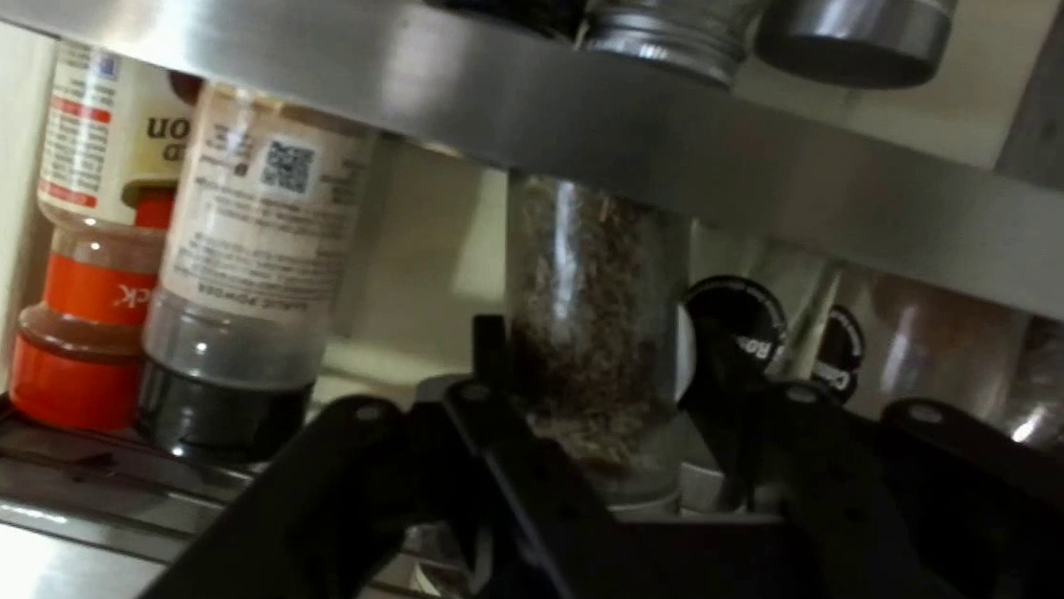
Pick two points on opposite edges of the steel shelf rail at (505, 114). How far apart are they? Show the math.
Physical size ≈ 2.5 cm
Endpoints: (491, 163), (528, 34)
Apparent size = √((528 - 491)² + (163 - 34)²) = 134 px
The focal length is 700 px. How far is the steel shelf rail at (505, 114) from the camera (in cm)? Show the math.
Distance = focal length × physical size / apparent size = 700 × 2.5 / 134 = 13.1 cm
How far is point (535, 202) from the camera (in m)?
0.15
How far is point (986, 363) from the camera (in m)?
0.17
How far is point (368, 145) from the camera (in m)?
0.17
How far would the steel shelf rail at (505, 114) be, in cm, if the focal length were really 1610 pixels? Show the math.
Distance = focal length × physical size / apparent size = 1610 × 2.5 / 134 = 30.0 cm
